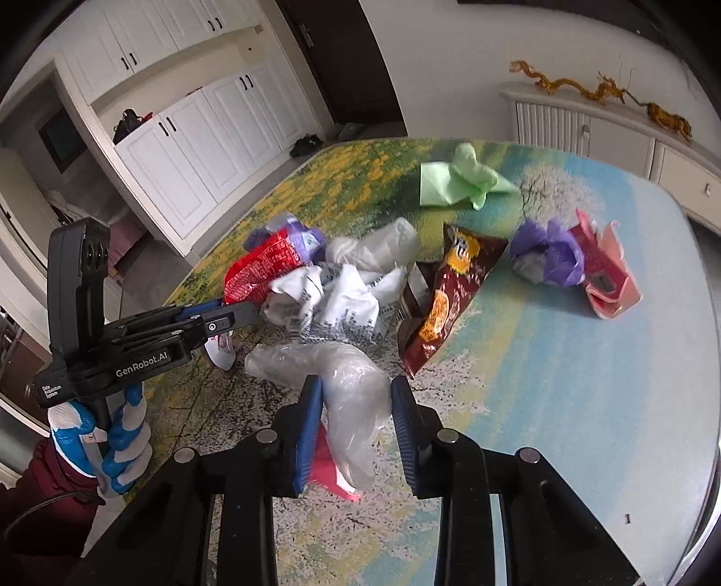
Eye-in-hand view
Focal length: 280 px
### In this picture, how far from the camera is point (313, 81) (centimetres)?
Approx. 175 centimetres

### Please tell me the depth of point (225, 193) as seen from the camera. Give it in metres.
Approx. 1.73 metres

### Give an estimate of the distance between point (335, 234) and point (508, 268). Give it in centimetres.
Approx. 16 centimetres

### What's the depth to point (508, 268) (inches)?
Approx. 7 inches

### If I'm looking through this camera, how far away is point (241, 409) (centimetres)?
Approx. 18 centimetres

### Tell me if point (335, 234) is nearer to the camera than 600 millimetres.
Yes

